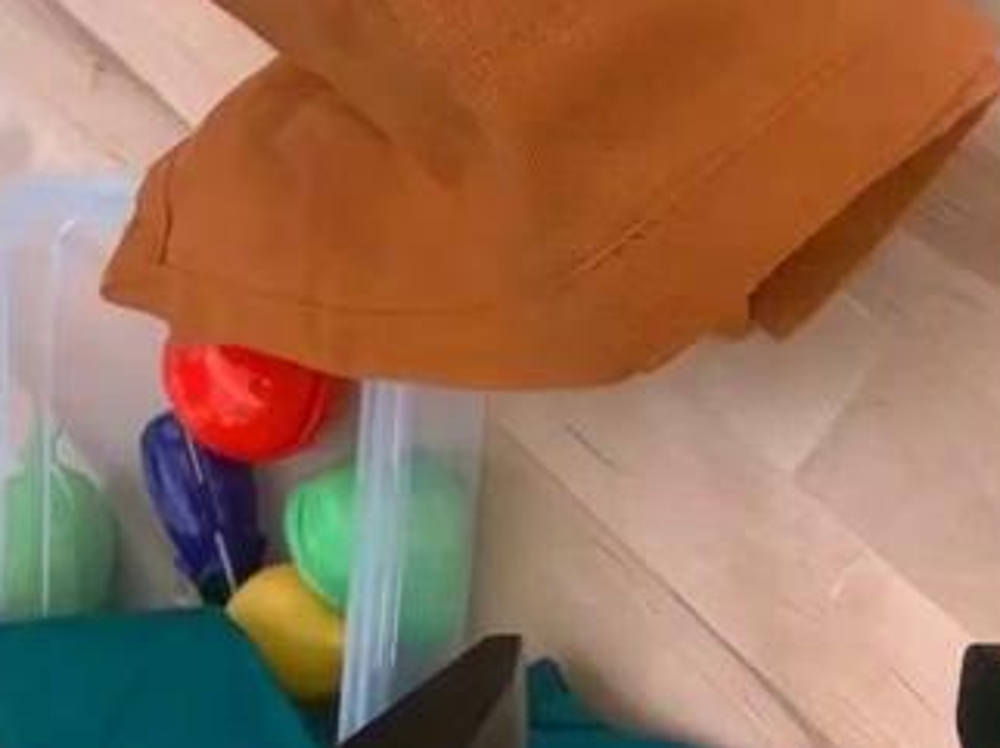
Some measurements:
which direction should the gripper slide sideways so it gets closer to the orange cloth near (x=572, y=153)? left
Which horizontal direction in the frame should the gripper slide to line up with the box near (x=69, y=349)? left
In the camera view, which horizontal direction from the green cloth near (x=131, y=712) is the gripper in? right
